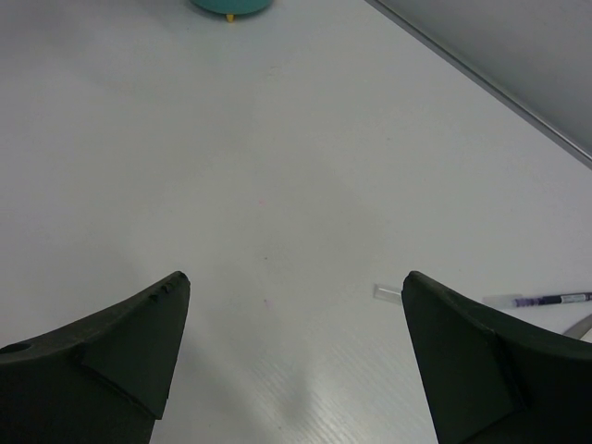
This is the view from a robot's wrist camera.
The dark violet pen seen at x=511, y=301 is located 32.3 cm from the end effector's fingertips.
